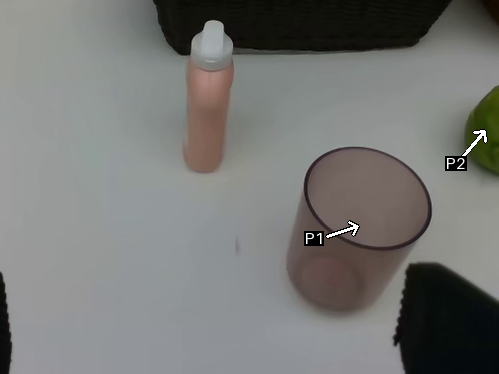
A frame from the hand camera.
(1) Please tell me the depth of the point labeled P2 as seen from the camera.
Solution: roughly 0.459 m
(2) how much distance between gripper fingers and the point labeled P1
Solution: roughly 0.298 m
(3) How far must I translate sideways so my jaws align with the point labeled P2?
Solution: right: 0.223 m
